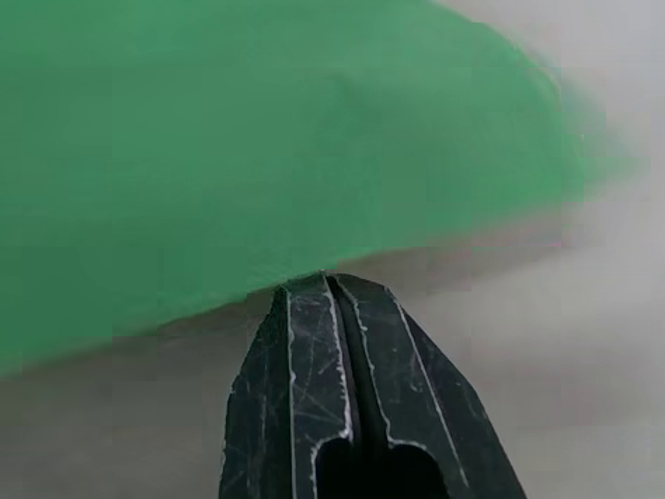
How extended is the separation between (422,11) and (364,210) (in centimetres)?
5.6

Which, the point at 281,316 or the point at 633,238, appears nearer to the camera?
the point at 281,316

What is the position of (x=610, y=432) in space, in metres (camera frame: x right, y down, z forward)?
(0.048, 0.031, 0.099)

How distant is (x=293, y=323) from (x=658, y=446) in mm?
71

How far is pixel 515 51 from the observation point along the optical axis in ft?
0.398

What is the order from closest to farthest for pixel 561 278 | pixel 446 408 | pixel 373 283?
1. pixel 446 408
2. pixel 373 283
3. pixel 561 278

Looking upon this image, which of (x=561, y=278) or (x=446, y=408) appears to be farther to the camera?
(x=561, y=278)

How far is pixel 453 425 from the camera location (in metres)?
0.064

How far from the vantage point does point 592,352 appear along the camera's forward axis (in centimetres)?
10.4

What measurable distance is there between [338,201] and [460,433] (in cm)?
4.4

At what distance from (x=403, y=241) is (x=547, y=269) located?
31mm

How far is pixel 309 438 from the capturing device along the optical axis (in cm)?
5.9

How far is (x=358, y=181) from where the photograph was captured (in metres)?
0.096

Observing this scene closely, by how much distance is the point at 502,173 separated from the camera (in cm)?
10.3

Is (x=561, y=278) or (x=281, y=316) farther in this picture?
(x=561, y=278)

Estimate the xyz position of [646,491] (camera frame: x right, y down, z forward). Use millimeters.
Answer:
(52, 40, 96)

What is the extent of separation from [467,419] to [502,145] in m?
0.058

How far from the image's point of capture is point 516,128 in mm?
106

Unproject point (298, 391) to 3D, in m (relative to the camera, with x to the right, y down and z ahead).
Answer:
(-0.004, 0.016, 0.063)

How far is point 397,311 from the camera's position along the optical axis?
80 mm

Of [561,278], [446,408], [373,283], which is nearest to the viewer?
[446,408]

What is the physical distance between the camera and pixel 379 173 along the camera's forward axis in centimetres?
9.8

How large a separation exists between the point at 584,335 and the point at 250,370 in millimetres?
67
